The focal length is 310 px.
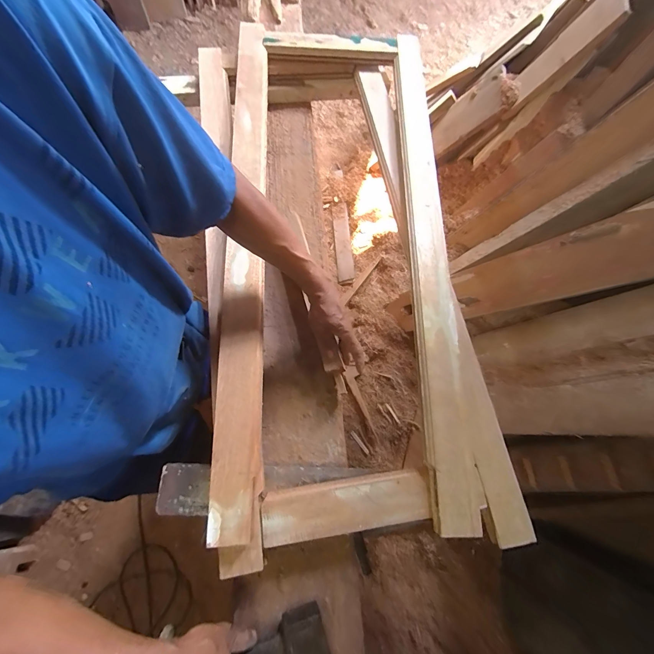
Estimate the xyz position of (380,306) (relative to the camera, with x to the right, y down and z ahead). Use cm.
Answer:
(20.5, -7.7, 116.4)

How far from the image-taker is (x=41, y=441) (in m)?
0.26

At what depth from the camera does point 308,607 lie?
46.5 cm

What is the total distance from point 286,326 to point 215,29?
235.0 centimetres

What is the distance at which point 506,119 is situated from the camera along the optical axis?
1.04 m

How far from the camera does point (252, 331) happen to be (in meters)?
0.53

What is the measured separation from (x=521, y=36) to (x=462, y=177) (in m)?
0.54

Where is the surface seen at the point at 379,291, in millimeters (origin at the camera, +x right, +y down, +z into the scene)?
(206, -138, 1202)

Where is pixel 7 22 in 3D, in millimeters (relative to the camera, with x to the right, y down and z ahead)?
(-161, -153, 154)

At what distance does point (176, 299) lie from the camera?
1.373 ft

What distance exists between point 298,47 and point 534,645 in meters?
1.62

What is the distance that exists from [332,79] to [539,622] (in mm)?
1505

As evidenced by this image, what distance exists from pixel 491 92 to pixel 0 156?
142.1cm

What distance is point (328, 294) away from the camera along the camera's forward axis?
0.51 metres

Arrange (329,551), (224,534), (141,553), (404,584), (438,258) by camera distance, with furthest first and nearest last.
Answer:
(141,553) → (404,584) → (438,258) → (329,551) → (224,534)

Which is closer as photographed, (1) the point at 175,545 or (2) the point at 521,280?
(2) the point at 521,280

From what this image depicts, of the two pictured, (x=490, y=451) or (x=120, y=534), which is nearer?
(x=490, y=451)

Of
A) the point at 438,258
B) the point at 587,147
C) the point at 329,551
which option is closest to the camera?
the point at 329,551

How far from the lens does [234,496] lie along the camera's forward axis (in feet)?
1.43

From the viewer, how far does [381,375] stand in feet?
3.54

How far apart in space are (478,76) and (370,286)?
0.96m

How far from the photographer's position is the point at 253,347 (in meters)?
0.53

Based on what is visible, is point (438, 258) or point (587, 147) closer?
point (438, 258)
